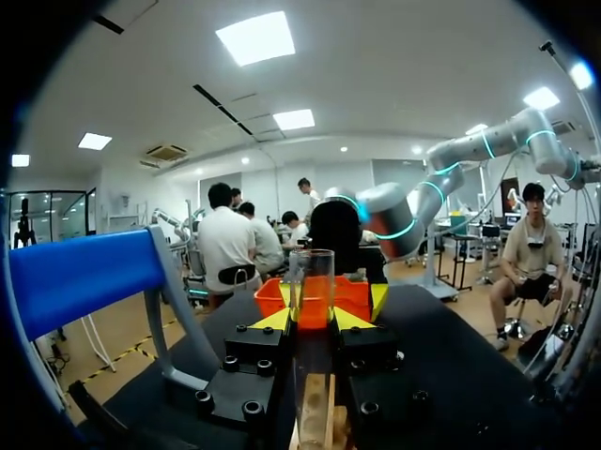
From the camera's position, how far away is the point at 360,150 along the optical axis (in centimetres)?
430.3

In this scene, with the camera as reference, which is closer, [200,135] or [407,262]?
[200,135]

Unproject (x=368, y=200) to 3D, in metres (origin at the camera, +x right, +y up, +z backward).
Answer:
(0.124, 0.074, -0.408)

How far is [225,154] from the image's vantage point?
3.704m

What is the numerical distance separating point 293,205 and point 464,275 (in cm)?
436.3

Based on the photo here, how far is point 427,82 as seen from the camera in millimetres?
1611

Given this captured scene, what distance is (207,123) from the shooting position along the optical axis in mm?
2429

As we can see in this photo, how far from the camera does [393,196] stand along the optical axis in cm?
38.5

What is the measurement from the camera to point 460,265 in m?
2.939

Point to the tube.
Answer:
(312, 281)

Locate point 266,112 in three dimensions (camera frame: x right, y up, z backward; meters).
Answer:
(-0.659, 1.821, -2.523)

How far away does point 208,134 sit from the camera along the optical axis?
283.5 cm

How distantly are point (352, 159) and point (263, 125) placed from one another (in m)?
2.909

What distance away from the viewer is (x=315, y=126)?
3176 mm

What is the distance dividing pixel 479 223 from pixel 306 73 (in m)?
4.419

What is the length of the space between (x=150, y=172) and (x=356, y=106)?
503.2 centimetres

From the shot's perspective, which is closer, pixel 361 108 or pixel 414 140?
pixel 361 108

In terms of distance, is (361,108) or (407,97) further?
(361,108)
